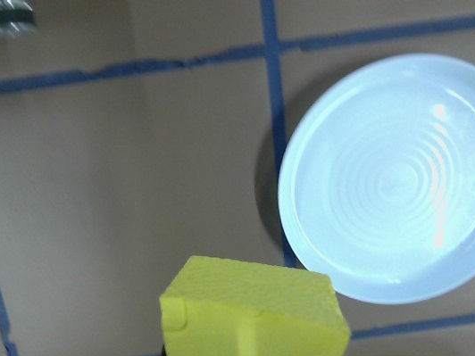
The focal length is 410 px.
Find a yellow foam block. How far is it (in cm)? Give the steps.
Location: (255, 334)
Endpoints: (164, 342), (346, 342)
Span in the image = 346 - 164 = 182 px
Real span ~ 5.4 cm
Distance from the camera = focal length * real span / span in the image = 410 * 5.4 / 182 = 12.2 cm
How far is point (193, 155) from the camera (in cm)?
31.1
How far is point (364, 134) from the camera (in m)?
0.305
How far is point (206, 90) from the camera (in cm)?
29.9
